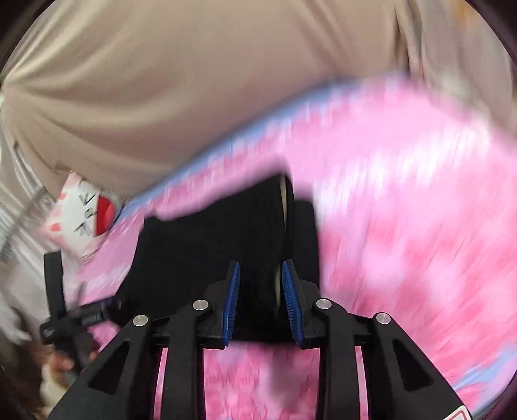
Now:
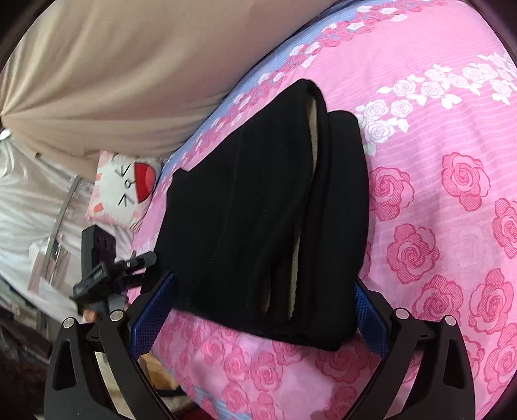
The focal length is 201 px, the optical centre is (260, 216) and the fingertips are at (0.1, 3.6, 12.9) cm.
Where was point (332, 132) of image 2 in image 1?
[294, 212]
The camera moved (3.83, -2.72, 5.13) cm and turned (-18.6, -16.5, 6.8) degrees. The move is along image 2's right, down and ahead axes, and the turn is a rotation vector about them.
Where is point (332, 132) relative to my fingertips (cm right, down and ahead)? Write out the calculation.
In image 1: (294, 212)
Lens distortion: too large to triangulate
Depth ≈ 13.0 cm
Right of the camera ≈ 5.2 cm
Down from the camera ≈ -6.1 cm
From the fingertips = (right, down, depth) − fingertips = (5.2, -6.1, 13.0) − (0.1, 3.6, 12.9) = (5.1, -9.7, 0.1) cm
Between the fingers? no
